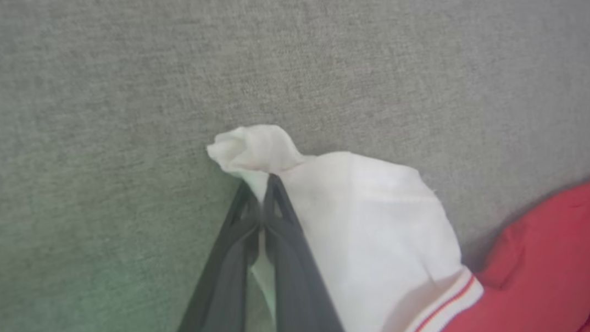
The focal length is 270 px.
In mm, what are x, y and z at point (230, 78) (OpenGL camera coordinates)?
(-25, 34, -102)

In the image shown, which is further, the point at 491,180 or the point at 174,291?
the point at 491,180

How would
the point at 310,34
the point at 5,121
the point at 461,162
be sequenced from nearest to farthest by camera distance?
the point at 5,121 → the point at 310,34 → the point at 461,162

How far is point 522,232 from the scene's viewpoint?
16.3 centimetres

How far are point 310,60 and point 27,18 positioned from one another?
0.333 ft

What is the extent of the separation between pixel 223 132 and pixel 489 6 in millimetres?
167

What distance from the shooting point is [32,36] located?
79 millimetres

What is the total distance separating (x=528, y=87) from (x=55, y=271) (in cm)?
25.4

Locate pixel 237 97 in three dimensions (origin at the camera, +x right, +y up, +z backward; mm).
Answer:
(-23, 27, -104)

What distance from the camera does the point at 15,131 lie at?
79 mm

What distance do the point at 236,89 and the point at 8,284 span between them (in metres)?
0.104

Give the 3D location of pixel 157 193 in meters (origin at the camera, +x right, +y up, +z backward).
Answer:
(-0.050, -0.010, -0.095)

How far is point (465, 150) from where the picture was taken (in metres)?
0.149

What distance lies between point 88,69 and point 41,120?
0.023 metres

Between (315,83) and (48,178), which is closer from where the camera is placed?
(48,178)

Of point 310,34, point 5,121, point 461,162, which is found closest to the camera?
point 5,121

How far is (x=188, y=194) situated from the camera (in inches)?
3.89

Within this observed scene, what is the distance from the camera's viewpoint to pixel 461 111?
0.481 feet

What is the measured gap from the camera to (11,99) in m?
0.078

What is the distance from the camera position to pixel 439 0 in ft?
0.460

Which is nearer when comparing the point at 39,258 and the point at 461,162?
the point at 39,258

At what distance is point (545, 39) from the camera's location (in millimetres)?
175

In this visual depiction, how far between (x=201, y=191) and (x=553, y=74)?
22.9cm
